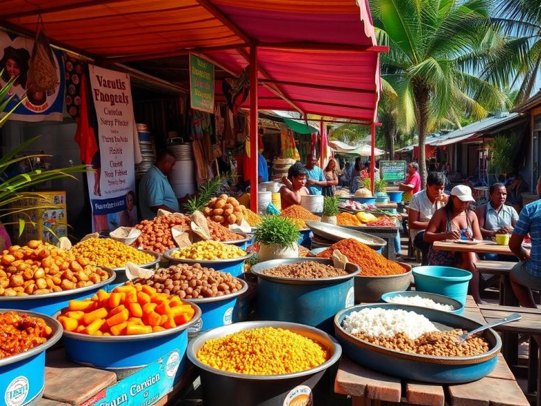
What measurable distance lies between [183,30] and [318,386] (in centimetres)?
352

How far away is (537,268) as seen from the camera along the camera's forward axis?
12.3 ft

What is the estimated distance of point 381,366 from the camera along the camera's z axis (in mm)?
1990

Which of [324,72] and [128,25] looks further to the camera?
[324,72]

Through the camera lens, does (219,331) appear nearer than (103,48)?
Yes

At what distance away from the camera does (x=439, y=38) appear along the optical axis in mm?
13778

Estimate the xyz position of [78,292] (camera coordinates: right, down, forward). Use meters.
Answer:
(-0.91, 0.43, 2.08)

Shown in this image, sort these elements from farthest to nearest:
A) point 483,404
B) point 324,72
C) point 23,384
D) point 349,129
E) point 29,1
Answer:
point 349,129 → point 324,72 → point 29,1 → point 483,404 → point 23,384

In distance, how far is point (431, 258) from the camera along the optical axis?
4918 mm

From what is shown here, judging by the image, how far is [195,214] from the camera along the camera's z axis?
3.59m

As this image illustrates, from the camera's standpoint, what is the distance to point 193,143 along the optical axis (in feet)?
21.2

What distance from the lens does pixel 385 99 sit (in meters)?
18.4

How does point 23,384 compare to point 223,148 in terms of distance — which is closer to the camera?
point 23,384

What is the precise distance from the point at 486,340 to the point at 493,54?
18.4 meters

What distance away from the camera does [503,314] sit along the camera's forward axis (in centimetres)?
295

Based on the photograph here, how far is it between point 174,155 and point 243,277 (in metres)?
3.56

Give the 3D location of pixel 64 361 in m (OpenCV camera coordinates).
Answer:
(-0.87, 0.67, 1.85)

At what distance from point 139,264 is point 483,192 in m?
14.2

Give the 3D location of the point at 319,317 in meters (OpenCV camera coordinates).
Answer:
(0.27, 0.64, 2.43)

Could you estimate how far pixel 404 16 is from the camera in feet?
41.2

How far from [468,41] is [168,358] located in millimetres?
15143

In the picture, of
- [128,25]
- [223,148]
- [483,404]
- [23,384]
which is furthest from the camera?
[223,148]

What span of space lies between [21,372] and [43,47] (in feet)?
11.2
